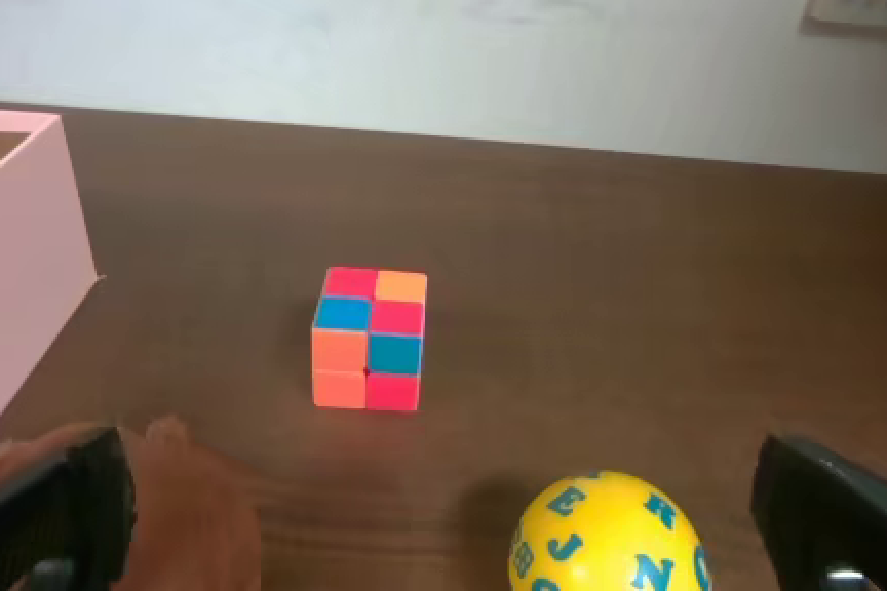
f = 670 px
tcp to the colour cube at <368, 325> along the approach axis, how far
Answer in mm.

187

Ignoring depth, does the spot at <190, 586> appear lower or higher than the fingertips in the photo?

lower

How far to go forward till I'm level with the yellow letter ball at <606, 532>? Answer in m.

0.076

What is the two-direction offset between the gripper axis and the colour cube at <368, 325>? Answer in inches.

left: 1.6, down: 4.0

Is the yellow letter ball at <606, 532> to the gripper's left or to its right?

right

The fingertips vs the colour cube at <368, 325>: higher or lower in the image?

lower

